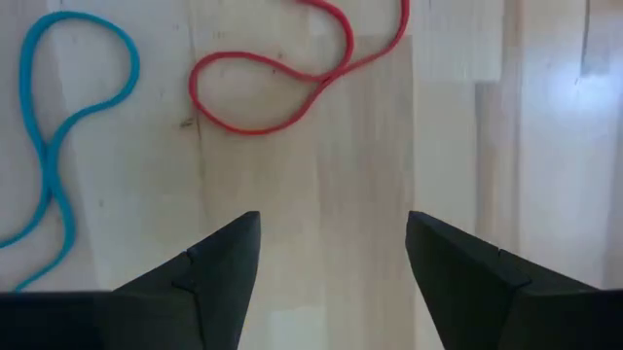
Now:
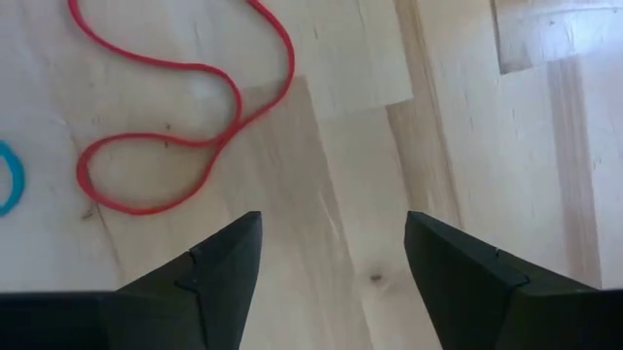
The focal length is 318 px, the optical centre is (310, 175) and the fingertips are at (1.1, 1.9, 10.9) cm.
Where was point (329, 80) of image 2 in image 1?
[432, 45]
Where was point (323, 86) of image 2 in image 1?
[426, 49]
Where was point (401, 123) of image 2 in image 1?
[485, 102]
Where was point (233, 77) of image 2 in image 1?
[349, 22]
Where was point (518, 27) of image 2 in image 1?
[606, 36]
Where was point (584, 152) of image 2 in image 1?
out of view
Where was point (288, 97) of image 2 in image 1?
[393, 53]
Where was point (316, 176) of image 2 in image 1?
[402, 134]
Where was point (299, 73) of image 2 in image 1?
[408, 32]
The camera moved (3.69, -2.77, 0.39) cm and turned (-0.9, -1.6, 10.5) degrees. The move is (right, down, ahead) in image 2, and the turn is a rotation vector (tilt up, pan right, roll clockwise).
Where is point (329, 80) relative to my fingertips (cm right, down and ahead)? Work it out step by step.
In image 1: (432, 45)
Lens distortion: small
Without the rotation = (432, 45) rotated by (0.9, 1.6, -10.5) degrees = (416, 17)
Parallax in x = 416 - 329 = 87 px
Pixels from centre = 416 - 310 = 106 px
Depth = (focal length * move right - pixels from centre * move ahead) / parallax = (318 * 3.69 - 106 * 0.39) / 87 = (1173.42 - 41.34) / 87 = 1132.08 / 87 = 13.0 cm
Right of the camera = (x - centre x) * depth / focal length = (329 - 310) * 13.0 / 318 = 0.8 cm
Down from the camera = (y - centre y) * depth / focal length = (80 - 175) * 13.0 / 318 = -3.9 cm
Offset = (right, down, depth) - fingertips = (0.8, -3.9, 13.0) - (1.1, 1.9, 10.9) = (-0.3, -5.8, 2.1) cm
If I closed now, would that point be between the fingertips? no
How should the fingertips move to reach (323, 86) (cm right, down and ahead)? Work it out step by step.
In image 1: (426, 49)
Lens distortion: small
Without the rotation = (426, 49) rotated by (0.9, 1.6, -10.5) degrees = (411, 22)
Parallax in x = 411 - 323 = 88 px
Pixels from centre = 411 - 310 = 101 px
Depth = (focal length * move right - pixels from centre * move ahead) / parallax = (318 * 3.69 - 101 * 0.39) / 88 = (1173.42 - 39.39) / 88 = 1134.03 / 88 = 12.9 cm
Right of the camera = (x - centre x) * depth / focal length = (323 - 310) * 12.9 / 318 = 0.5 cm
Down from the camera = (y - centre y) * depth / focal length = (86 - 175) * 12.9 / 318 = -3.6 cm
Offset = (right, down, depth) - fingertips = (0.5, -3.6, 12.9) - (1.1, 1.9, 10.9) = (-0.6, -5.5, 2.0) cm
If I closed now, would that point be between the fingertips? no
